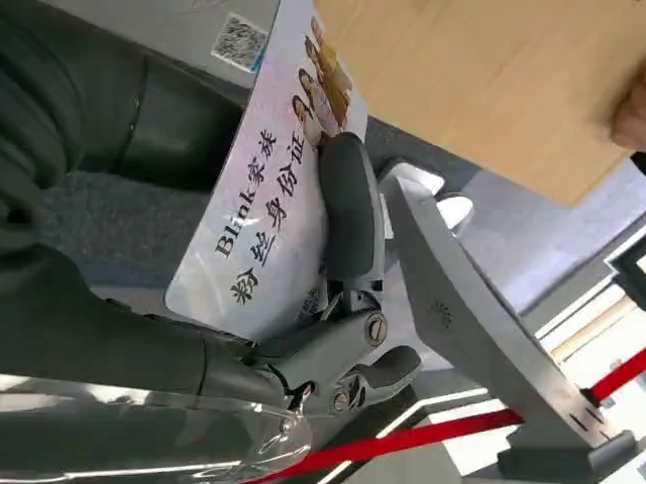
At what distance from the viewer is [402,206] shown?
1473 millimetres

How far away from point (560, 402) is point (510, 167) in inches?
34.36

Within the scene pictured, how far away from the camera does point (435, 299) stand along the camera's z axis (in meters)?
1.302

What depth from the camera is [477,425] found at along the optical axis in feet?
3.332

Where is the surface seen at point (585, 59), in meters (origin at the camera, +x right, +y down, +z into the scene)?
(0.225, -0.156, 0.360)

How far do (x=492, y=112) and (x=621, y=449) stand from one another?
1007mm

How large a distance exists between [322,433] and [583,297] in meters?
2.256

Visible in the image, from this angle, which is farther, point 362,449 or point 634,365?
point 634,365

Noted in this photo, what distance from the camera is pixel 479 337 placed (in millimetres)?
1176

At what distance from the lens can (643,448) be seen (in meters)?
1.007

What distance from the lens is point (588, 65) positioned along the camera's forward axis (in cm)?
36.6

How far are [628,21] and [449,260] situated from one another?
105.6cm

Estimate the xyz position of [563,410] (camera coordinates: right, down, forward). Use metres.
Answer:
(0.584, 0.410, 1.021)

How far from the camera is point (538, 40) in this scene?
325mm

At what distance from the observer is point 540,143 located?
0.425m

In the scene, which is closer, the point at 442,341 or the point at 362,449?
the point at 362,449
